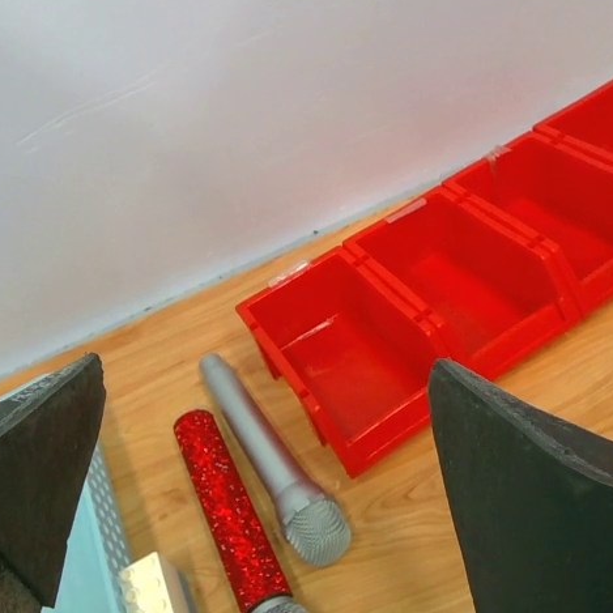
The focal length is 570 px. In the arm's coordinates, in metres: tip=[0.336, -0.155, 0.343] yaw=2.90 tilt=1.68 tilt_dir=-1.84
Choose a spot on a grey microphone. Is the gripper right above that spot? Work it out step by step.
Grey microphone: pixel (316, 528)
Spot straight below the gripper: below the image
Gap right in the image ≈ -0.044 m
Gap up in the image ≈ 0.083 m
Image right, in the arm's axes = (cos(yaw), sin(yaw)) = (cos(2.90), sin(2.90)) = (-0.971, 0.239)
Image up, in the arm's axes = (-sin(yaw), cos(yaw)) = (-0.239, -0.971)
Move = gap right * image right + gap up * image up = -0.044 * (-0.971, 0.239) + 0.083 * (-0.239, -0.971) = (0.023, -0.091) m
Goal = tip + move = (0.336, -0.155) + (0.023, -0.091) = (0.359, -0.246) m
Length of the move = sqrt(0.023^2 + (-0.091)^2) = 0.094 m
Lined up (within 0.02 m)? 0.094 >= 0.02, so no
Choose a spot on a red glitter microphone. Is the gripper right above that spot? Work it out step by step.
Red glitter microphone: pixel (259, 583)
Spot straight below the gripper: below the image
Gap right in the image ≈ -0.087 m
Gap up in the image ≈ 0.050 m
Image right, in the arm's axes = (cos(yaw), sin(yaw)) = (cos(2.90), sin(2.90)) = (-0.971, 0.239)
Image up, in the arm's axes = (-sin(yaw), cos(yaw)) = (-0.239, -0.971)
Move = gap right * image right + gap up * image up = -0.087 * (-0.971, 0.239) + 0.050 * (-0.239, -0.971) = (0.073, -0.069) m
Goal = tip + move = (0.336, -0.155) + (0.073, -0.069) = (0.409, -0.224) m
Length of the move = sqrt(0.073^2 + (-0.069)^2) = 0.100 m
Lined up (within 0.02 m)? 0.100 >= 0.02, so no
